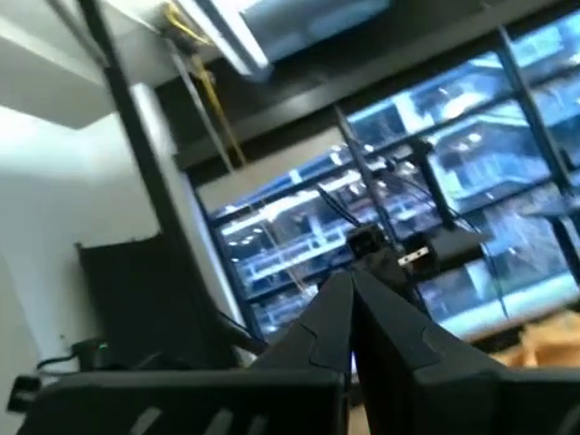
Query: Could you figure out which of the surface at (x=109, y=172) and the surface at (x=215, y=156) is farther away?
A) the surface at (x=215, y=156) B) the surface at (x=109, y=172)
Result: A
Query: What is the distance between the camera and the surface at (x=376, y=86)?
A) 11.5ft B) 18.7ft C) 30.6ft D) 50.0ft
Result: A
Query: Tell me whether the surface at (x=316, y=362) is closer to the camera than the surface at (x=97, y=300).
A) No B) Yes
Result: B
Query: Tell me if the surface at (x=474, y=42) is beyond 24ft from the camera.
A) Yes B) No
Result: B
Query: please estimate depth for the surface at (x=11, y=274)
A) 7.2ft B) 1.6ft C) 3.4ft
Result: A
